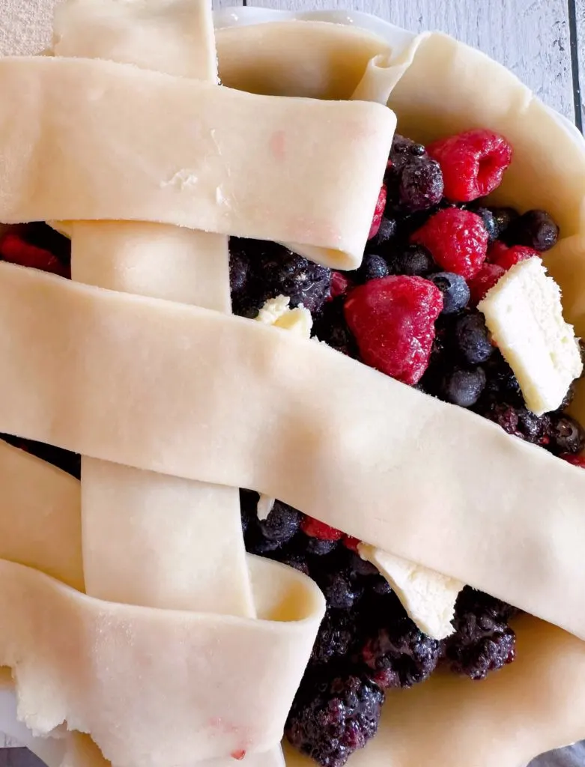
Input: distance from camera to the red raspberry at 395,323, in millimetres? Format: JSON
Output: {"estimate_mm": 236}
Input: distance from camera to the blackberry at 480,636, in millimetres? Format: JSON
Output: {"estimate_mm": 250}
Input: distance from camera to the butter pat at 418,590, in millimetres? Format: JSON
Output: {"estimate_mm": 235}
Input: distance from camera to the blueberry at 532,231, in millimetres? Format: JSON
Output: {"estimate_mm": 269}
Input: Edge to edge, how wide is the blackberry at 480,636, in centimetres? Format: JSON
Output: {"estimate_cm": 2.0}
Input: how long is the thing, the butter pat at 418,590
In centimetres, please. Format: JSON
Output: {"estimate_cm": 2.7}
